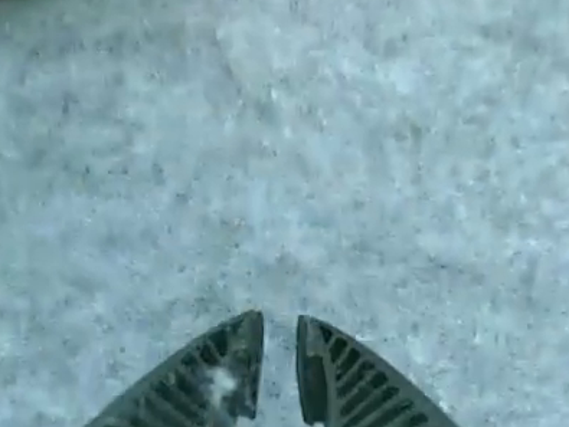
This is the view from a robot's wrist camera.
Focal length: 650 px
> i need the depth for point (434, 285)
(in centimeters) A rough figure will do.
Somewhere near 14 cm.
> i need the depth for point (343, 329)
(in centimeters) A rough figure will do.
Somewhere near 14 cm.
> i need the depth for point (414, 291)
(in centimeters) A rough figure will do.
Somewhere near 14 cm.
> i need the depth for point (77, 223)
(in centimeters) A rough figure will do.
Somewhere near 15 cm.
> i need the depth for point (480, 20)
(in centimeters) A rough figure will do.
Somewhere near 15 cm.
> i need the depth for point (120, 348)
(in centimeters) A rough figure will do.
Somewhere near 14 cm.
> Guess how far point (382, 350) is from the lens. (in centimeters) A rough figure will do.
Estimated at 14 cm.
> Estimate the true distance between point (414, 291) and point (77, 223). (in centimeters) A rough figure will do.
About 8 cm.
